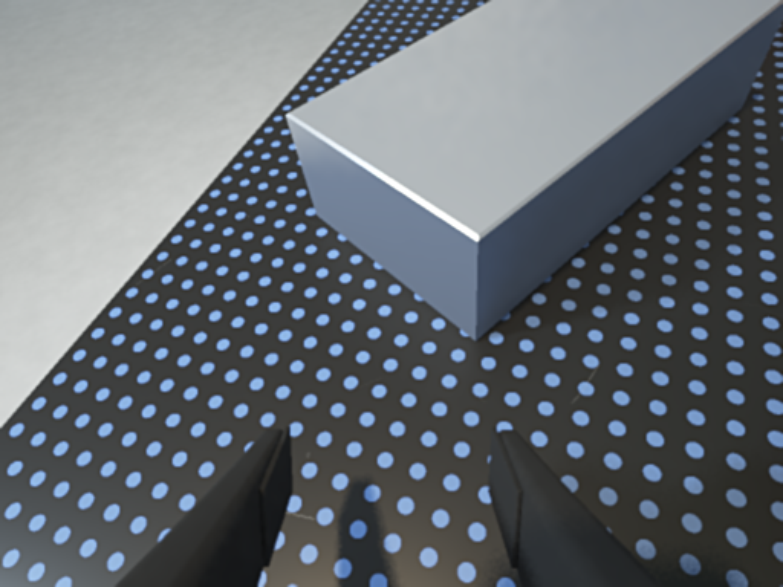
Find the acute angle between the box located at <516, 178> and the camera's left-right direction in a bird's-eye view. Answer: 41°.
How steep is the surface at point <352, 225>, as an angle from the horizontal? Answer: 90°.
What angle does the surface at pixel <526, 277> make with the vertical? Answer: 0°.
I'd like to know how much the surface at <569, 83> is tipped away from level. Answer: 0°.
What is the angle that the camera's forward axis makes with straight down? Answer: 39°.
